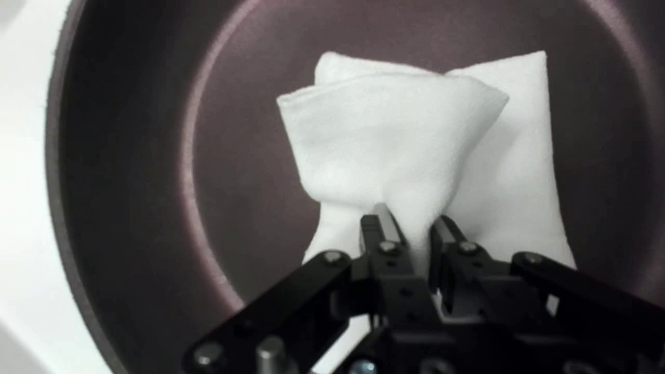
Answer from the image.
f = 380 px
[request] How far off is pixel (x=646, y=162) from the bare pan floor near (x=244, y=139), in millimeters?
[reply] 196 millimetres.
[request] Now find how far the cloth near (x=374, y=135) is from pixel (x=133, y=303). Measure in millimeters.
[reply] 137 millimetres.
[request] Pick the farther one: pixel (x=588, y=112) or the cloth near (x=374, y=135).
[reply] Pixel (x=588, y=112).
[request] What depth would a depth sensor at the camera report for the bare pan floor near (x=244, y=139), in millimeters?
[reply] 212 millimetres.
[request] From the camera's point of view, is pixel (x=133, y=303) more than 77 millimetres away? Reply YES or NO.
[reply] YES.
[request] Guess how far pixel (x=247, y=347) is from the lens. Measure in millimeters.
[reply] 87 millimetres.
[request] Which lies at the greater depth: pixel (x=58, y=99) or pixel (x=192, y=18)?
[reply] Pixel (x=192, y=18).
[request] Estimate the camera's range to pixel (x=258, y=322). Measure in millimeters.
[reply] 94 millimetres.
